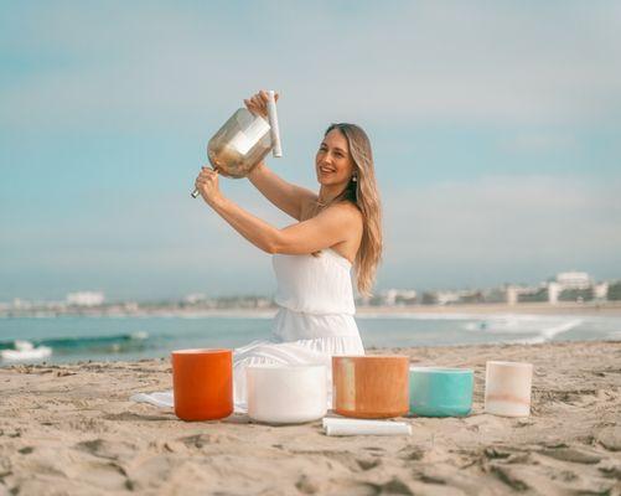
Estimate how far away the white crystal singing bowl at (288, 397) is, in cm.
313.3
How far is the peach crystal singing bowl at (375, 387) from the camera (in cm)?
323.4
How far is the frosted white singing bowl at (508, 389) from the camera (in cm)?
350.0
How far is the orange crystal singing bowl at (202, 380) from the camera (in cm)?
321.1
